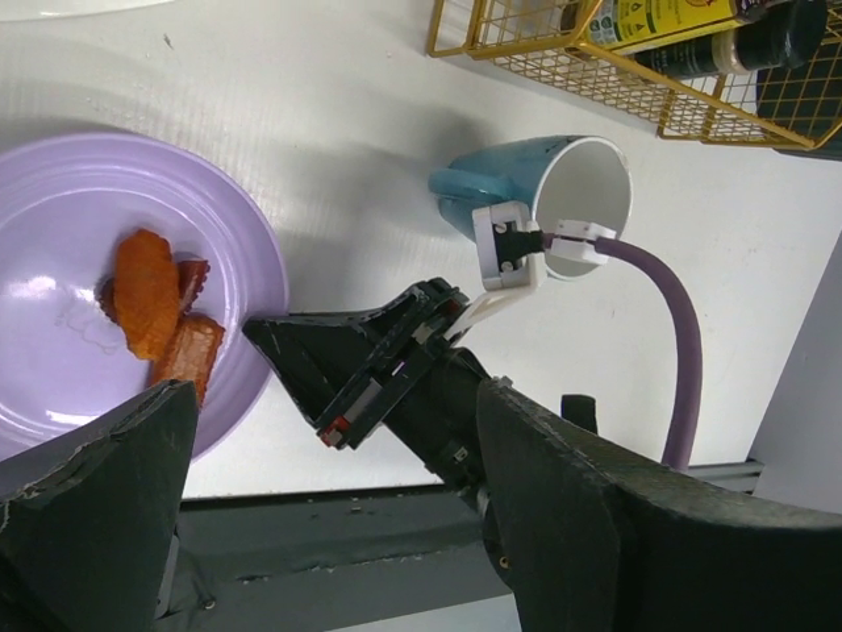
### which way to nudge the arm for the purple plate near (9, 361), left or right
Easy: left.

### Relative to the gripper, is the mug near (482, 178) on the left? Return a boolean.
False

### Tell me whether the jaws would still fall short of the purple plate near (9, 361) once pushed 0.2 metres along their axis. Return a boolean.
False

### In gripper-forward terms, how far away is the mug near (482, 178) from the tips in m?
0.199 metres from the fingertips.

